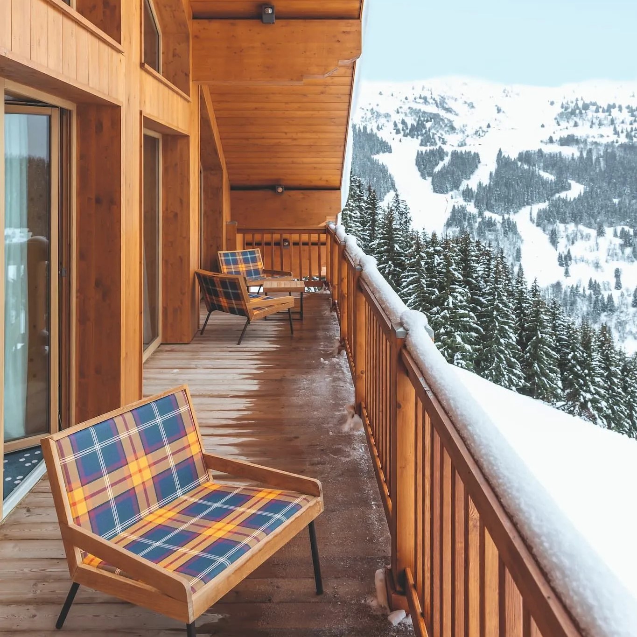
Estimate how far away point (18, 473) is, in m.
3.322
